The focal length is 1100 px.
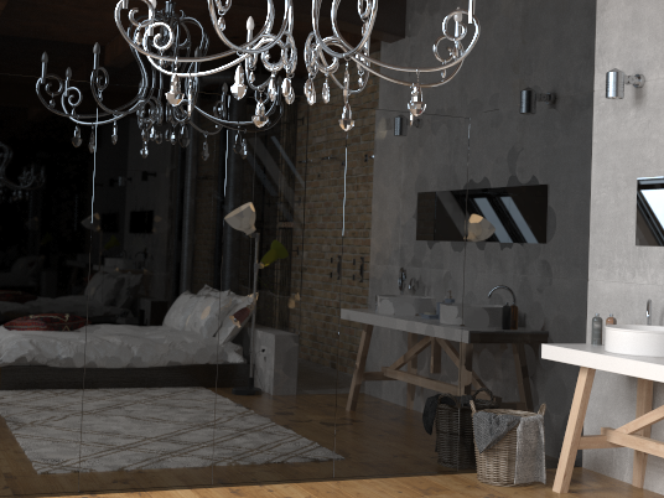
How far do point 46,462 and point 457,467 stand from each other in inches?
87.8

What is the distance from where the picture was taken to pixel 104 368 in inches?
214

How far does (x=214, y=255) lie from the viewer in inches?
222

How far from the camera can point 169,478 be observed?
5.57 m

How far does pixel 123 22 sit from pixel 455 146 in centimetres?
194

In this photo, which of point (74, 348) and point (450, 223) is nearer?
point (74, 348)

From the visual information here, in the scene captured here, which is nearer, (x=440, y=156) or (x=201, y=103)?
(x=201, y=103)

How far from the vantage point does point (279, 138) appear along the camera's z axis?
18.9ft

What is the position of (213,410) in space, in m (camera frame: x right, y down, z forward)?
(-0.60, 0.82, 5.65)

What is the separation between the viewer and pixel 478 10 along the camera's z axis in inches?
243

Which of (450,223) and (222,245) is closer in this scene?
(222,245)

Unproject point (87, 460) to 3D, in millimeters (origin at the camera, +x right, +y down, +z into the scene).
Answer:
(-1181, 1019, 5425)

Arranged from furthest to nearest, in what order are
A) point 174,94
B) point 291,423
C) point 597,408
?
point 597,408
point 291,423
point 174,94

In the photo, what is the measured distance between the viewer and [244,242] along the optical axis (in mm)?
5693

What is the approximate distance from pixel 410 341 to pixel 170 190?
157 cm

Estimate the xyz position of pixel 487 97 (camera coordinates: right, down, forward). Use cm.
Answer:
(89, -87, 621)

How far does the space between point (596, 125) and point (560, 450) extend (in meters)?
1.92

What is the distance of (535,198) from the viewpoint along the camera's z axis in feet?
20.8

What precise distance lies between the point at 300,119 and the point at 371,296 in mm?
1029

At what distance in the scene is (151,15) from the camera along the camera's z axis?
14.0 feet

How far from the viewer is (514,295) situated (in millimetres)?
6294

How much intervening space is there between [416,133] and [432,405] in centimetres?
151

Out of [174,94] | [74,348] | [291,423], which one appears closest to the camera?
[174,94]
